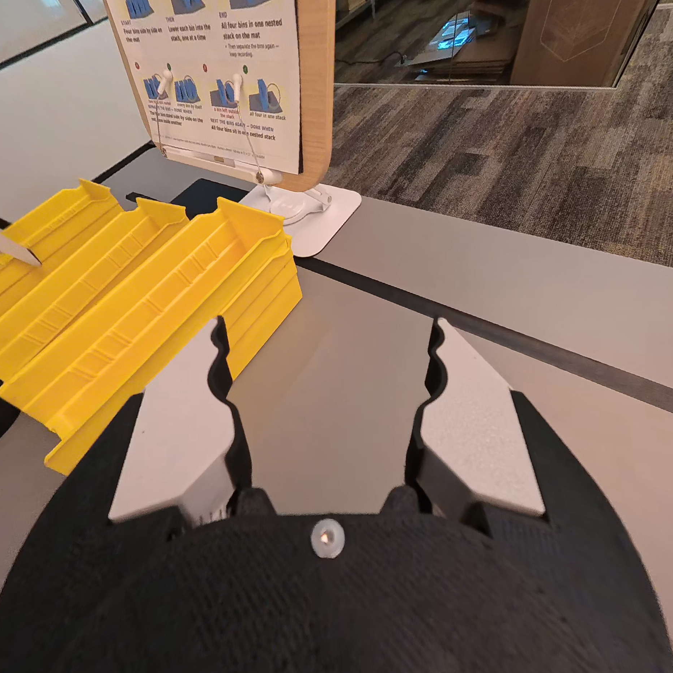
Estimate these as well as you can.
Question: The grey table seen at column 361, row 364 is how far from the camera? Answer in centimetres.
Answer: 34.0

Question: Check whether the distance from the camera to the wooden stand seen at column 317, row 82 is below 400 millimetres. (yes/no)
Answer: Yes.

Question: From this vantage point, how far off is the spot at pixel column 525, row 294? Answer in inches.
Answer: 13.8

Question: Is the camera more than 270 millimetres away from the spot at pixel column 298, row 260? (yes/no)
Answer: Yes.

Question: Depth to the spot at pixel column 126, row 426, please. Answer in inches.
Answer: 2.9

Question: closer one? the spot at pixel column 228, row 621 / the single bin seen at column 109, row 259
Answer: spot at pixel column 228, row 621

